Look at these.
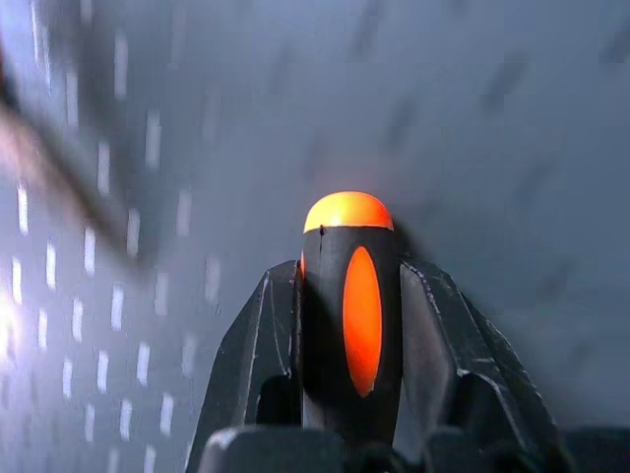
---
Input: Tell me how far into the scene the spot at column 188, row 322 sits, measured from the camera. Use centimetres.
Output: 14.0cm
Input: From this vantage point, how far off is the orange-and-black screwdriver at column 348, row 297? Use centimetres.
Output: 8.9cm
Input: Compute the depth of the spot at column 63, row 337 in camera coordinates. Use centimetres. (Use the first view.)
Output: 16.0cm
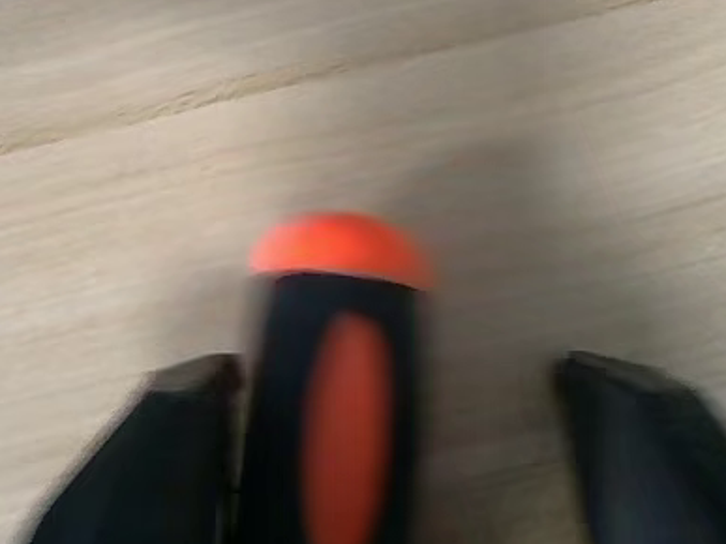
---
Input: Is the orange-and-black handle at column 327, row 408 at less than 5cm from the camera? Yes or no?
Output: no
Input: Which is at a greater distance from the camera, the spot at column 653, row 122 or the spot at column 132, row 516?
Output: the spot at column 653, row 122
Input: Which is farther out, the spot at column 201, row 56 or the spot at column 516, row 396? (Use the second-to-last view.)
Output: the spot at column 201, row 56
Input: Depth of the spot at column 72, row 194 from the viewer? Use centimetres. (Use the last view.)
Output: 13.1cm
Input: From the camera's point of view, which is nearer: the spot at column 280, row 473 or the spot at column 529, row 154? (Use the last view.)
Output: the spot at column 280, row 473
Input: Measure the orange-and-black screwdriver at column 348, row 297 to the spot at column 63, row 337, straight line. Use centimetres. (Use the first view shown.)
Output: 13.6cm
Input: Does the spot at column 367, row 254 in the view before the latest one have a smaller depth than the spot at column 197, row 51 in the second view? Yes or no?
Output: yes
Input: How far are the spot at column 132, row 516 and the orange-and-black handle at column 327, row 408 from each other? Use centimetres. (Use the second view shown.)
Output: 3.0cm
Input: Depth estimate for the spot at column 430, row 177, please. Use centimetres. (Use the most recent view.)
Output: 12.9cm
